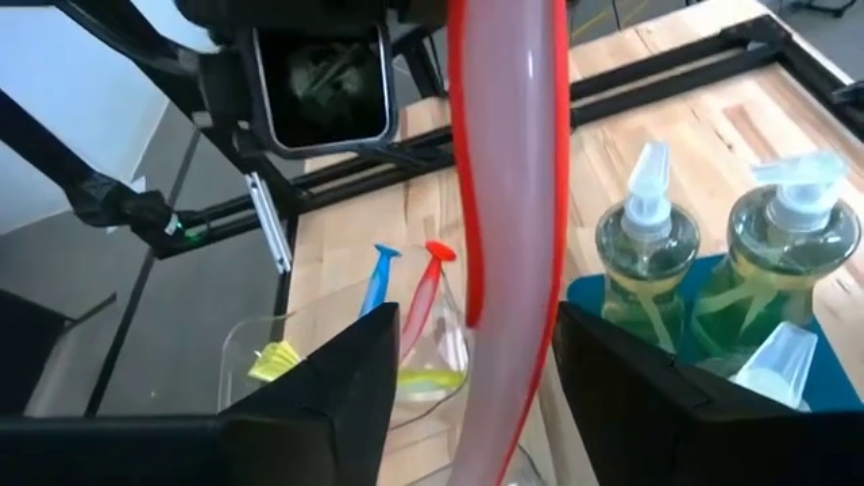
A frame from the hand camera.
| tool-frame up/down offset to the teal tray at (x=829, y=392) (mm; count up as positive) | -166 |
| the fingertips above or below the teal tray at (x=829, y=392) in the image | above |
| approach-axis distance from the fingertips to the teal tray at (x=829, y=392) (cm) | 17.2 |
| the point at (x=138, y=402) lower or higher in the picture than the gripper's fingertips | lower |
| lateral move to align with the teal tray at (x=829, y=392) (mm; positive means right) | +284 |
